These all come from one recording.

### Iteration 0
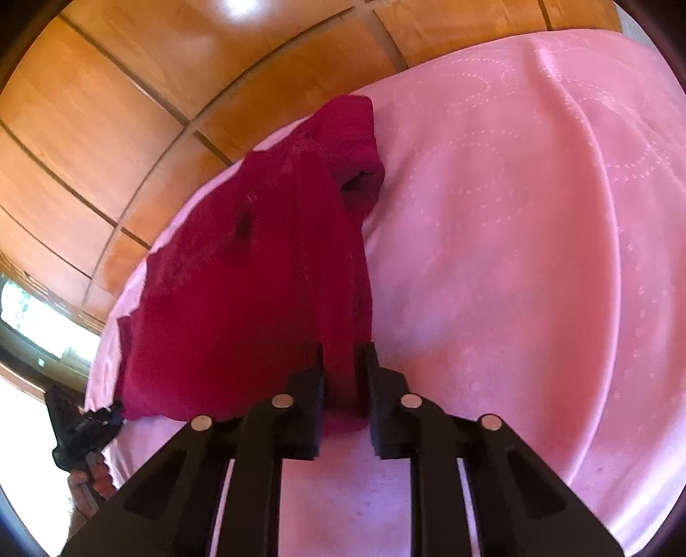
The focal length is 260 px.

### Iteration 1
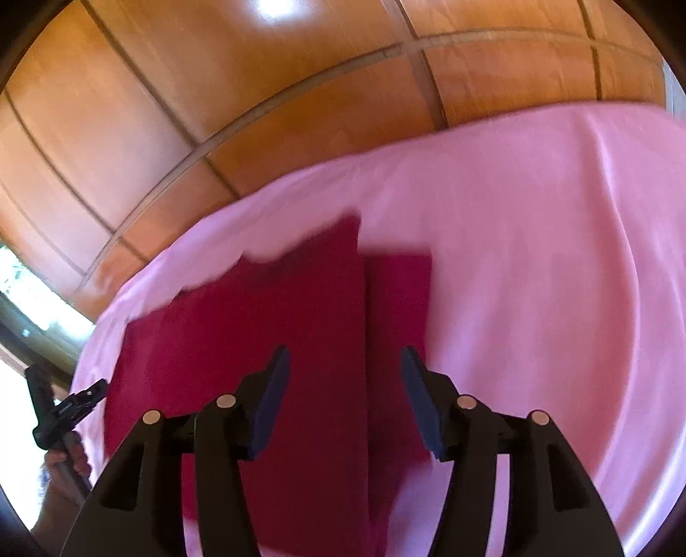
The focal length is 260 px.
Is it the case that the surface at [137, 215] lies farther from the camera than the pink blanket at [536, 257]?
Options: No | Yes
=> Yes
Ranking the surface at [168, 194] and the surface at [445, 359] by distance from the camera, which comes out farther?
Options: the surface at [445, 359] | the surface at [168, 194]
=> the surface at [168, 194]
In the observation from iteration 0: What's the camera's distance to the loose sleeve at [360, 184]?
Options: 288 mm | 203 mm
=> 203 mm
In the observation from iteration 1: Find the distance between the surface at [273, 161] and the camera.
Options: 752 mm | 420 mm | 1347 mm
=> 420 mm
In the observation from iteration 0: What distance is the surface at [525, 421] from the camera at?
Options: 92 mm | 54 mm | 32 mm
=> 92 mm
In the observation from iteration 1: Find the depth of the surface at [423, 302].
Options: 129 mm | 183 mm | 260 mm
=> 183 mm
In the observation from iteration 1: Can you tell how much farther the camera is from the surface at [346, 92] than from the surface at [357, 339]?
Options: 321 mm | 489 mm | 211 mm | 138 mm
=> 138 mm
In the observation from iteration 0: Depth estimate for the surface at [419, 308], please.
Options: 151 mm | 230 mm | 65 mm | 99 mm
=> 151 mm
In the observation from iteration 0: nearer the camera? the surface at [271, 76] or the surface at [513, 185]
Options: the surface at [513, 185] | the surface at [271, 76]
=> the surface at [513, 185]
